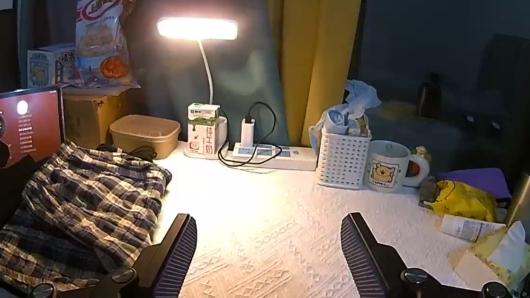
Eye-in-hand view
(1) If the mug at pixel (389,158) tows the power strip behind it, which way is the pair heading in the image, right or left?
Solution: Right
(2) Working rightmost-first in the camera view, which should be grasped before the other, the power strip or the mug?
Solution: The mug
